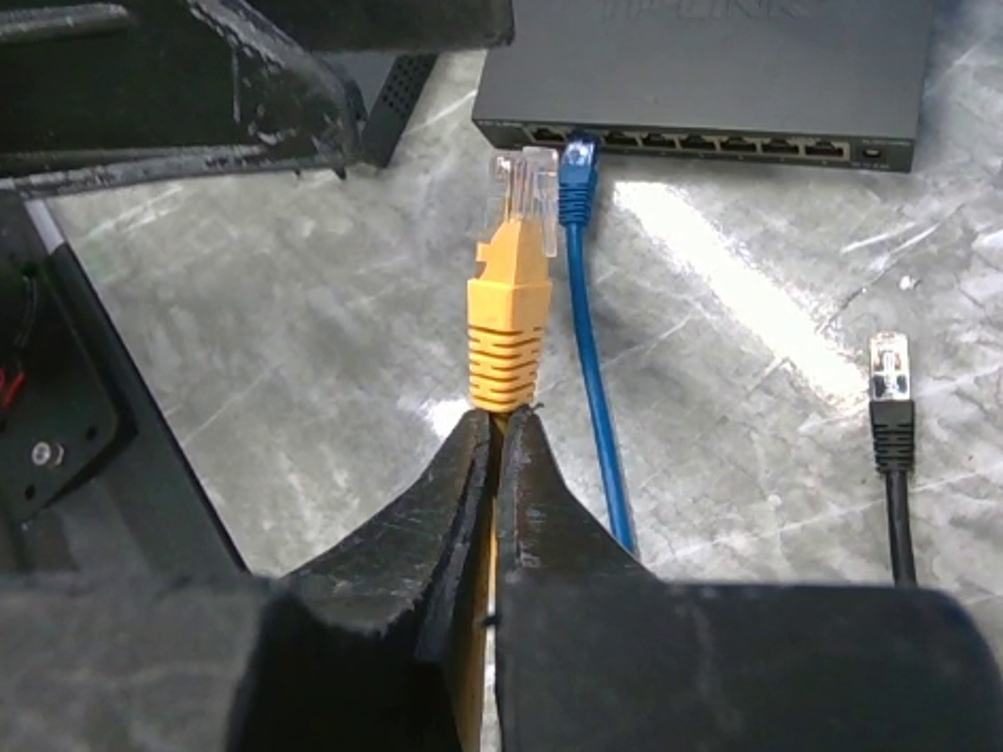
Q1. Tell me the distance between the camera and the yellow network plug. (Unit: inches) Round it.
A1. 5

